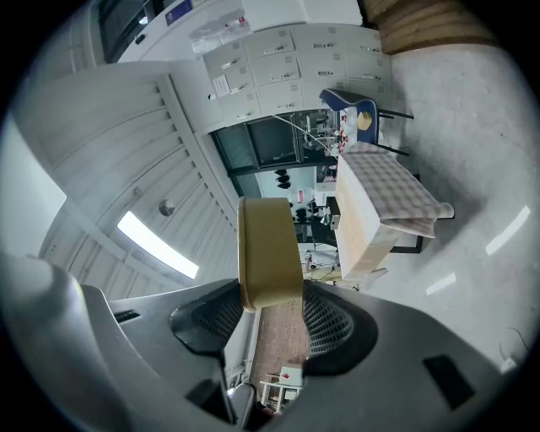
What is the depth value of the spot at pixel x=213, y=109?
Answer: about 1.998 m
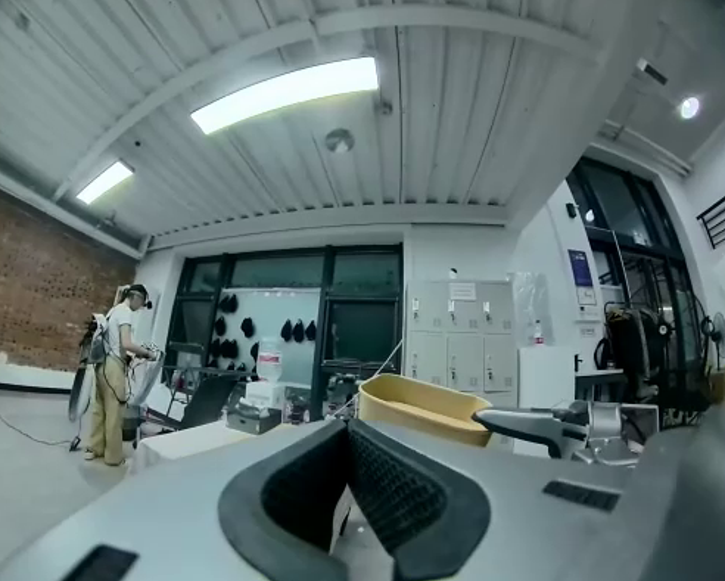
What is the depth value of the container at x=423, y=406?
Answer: about 0.399 m
